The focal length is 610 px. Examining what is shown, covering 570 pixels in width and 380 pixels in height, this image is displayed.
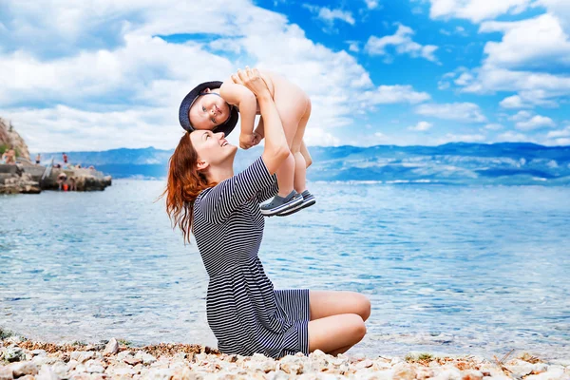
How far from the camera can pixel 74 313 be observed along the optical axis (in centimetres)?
555

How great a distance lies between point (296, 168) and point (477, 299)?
4.15m

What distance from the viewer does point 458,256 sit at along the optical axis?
34.2 ft

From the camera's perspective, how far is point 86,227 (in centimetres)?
1498

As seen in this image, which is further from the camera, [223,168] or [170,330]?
[170,330]

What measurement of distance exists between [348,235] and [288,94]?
11.1 meters

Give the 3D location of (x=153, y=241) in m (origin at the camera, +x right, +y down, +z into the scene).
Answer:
(-2.58, 1.01, 11.89)

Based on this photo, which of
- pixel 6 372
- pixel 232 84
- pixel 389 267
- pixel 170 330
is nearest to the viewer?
pixel 6 372

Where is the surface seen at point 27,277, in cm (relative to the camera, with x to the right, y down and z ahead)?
(-316, 108, 744)

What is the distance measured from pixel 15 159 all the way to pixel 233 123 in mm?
41010

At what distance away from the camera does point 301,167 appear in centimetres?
313

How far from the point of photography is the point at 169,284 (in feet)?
23.3

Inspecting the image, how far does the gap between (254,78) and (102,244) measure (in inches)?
365

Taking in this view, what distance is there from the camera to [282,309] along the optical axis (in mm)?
3139

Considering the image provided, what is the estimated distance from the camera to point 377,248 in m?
11.4

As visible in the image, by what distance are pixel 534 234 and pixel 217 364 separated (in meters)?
12.7

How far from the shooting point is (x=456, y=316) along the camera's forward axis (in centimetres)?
564

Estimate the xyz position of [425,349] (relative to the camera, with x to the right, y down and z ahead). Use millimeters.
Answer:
(1045, 1187, 4527)

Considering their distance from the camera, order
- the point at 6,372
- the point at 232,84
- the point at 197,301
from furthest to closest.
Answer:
the point at 197,301 > the point at 232,84 > the point at 6,372

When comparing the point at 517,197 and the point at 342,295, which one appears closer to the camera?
the point at 342,295

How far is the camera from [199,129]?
10.0ft

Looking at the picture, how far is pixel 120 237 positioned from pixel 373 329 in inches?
338

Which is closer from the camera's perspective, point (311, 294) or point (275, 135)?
point (275, 135)
